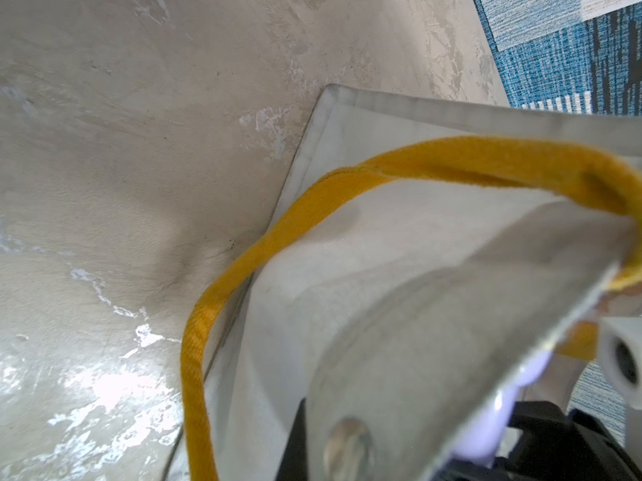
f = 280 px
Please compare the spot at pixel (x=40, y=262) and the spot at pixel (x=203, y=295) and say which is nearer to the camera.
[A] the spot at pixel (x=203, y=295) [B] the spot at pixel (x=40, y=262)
[B]
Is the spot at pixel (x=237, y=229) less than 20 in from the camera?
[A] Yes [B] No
[A]
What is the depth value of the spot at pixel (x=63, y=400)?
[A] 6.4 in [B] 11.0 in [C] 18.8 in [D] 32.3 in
[A]
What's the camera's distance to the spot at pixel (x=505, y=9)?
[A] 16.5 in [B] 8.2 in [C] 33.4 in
[A]
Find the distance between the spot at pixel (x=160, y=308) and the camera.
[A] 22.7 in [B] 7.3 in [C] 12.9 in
[B]
